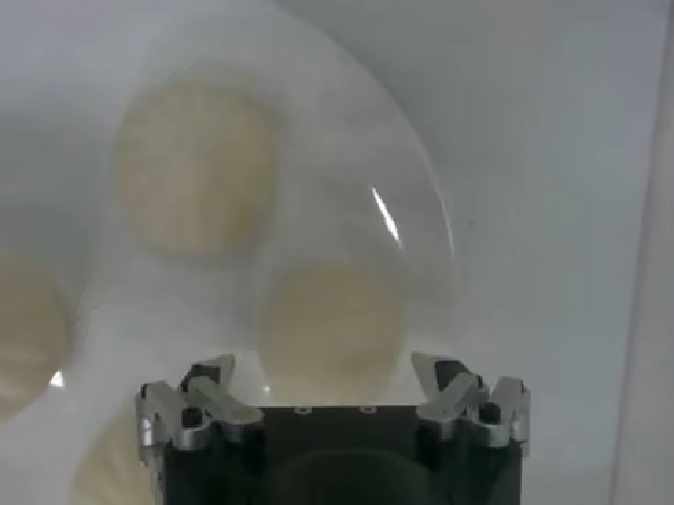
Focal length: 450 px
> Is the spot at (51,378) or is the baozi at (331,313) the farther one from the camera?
baozi at (331,313)
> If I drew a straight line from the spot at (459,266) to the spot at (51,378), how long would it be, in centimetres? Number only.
23.9
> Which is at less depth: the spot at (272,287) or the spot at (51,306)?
spot at (51,306)
